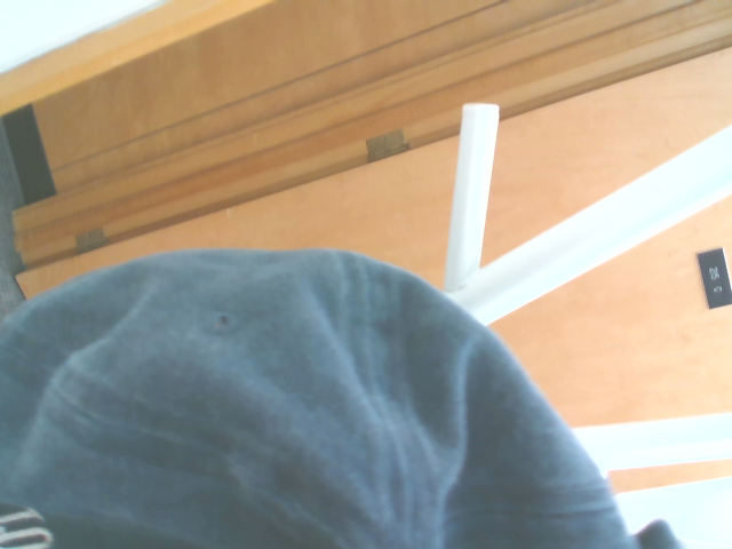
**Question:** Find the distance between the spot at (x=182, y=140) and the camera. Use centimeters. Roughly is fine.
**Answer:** 151 cm

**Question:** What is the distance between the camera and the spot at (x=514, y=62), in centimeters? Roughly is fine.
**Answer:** 127 cm

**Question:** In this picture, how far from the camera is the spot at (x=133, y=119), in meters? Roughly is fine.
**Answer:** 1.56 m

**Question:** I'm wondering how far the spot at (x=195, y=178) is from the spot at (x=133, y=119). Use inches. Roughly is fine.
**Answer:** 8 in

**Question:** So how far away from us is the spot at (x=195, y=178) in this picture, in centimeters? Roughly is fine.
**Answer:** 149 cm

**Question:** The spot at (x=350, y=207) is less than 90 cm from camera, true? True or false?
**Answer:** False

